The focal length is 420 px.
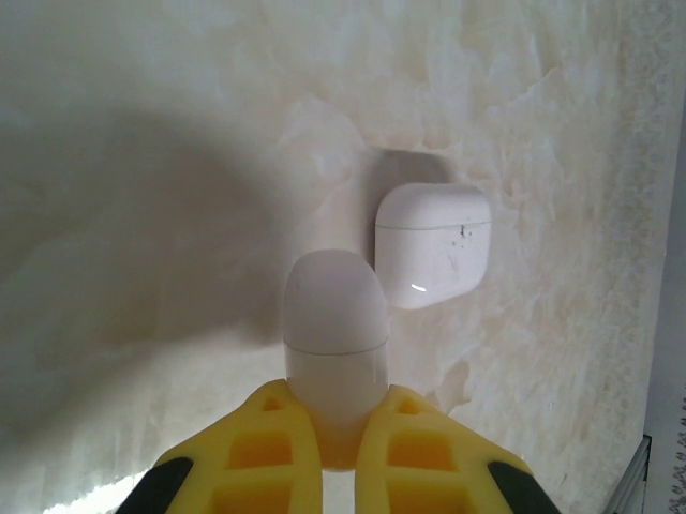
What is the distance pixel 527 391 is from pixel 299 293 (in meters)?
0.251

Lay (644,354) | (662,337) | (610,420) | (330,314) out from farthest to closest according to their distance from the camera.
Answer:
(662,337)
(644,354)
(610,420)
(330,314)

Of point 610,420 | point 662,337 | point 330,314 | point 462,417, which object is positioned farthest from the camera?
point 662,337

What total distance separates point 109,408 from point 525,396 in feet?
0.849

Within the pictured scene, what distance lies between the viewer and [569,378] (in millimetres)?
340

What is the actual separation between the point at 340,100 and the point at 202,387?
9.4 centimetres

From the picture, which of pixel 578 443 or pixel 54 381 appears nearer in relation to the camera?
pixel 54 381

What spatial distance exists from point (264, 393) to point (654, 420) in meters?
0.853

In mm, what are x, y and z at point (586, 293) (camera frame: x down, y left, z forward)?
(28, -209, 348)

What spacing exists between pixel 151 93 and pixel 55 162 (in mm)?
25

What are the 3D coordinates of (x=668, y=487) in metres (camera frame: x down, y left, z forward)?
(0.376, -0.550, 0.691)

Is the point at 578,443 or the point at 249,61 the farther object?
the point at 578,443

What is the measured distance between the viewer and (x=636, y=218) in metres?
0.446

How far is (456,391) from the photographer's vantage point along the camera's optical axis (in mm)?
208

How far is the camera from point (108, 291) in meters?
0.092

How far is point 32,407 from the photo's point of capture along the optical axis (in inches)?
3.32

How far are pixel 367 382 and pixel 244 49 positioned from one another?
0.287ft

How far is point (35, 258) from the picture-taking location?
0.268ft

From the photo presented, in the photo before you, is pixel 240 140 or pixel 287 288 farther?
pixel 240 140

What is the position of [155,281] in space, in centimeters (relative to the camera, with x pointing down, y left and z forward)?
(0.5, 4.2, 9.9)

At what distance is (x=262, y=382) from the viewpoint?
0.124 meters

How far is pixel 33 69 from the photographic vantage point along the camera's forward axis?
3.08 inches

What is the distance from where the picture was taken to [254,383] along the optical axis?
122 millimetres
